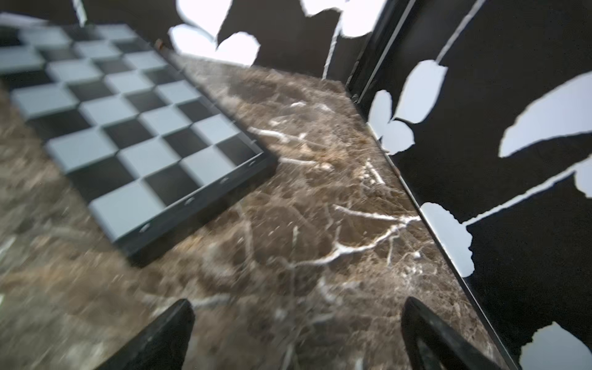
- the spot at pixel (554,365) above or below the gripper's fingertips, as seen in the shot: Below.
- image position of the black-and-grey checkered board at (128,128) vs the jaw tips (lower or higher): Higher.
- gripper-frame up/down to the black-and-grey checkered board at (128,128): 2.1 inches up.
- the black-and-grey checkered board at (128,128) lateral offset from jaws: 5.3 inches left.
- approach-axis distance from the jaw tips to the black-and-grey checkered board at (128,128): 4.3 inches.
